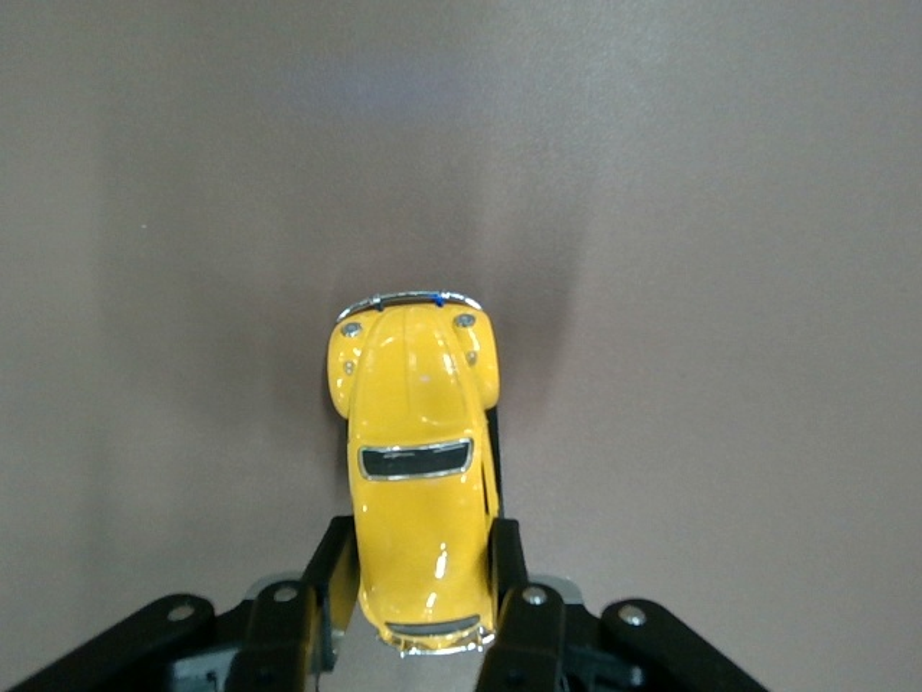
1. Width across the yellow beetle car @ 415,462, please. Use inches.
1.5 inches
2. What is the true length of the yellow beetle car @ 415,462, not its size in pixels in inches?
3.8 inches
